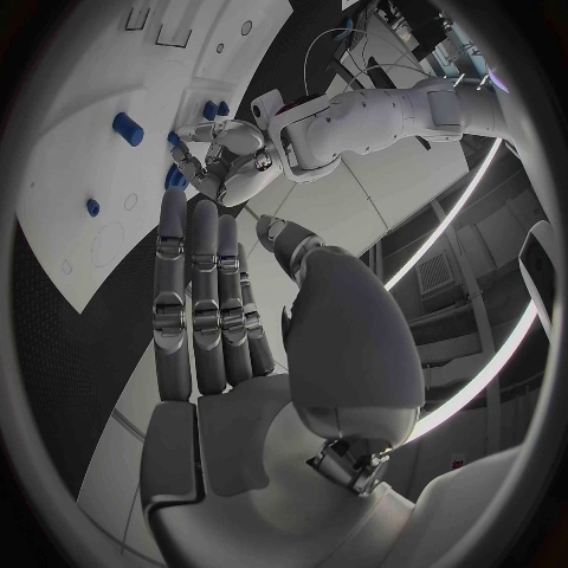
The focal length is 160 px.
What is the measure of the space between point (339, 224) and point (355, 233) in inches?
5.97

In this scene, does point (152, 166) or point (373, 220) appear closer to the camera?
point (152, 166)

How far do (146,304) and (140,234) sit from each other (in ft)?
0.882

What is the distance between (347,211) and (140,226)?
49.92 inches

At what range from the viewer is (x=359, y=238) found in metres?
1.197

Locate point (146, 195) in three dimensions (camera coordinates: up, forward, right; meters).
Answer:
(0.109, 0.185, -0.208)

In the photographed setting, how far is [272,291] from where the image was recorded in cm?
131.6

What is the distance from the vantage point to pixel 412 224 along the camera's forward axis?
2054mm

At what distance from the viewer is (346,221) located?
117.5 centimetres

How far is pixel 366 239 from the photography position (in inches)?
46.73

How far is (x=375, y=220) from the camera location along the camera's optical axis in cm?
111.3

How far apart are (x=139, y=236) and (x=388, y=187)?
1442 millimetres

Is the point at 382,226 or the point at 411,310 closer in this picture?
the point at 382,226

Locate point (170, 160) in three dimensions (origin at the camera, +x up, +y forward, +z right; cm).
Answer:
(15.5, 19.0, -17.0)

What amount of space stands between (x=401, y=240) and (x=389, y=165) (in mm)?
1703

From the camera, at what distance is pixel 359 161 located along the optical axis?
983 millimetres

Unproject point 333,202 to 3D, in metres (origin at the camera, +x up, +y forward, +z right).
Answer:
(0.499, 1.147, 0.420)

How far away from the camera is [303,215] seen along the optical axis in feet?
4.091

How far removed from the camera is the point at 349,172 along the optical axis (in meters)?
1.033

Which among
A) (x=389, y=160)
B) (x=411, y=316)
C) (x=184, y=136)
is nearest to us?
(x=184, y=136)

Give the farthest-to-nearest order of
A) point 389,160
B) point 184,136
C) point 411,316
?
1. point 411,316
2. point 389,160
3. point 184,136

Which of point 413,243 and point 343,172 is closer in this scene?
point 343,172

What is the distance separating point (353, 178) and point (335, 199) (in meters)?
0.196
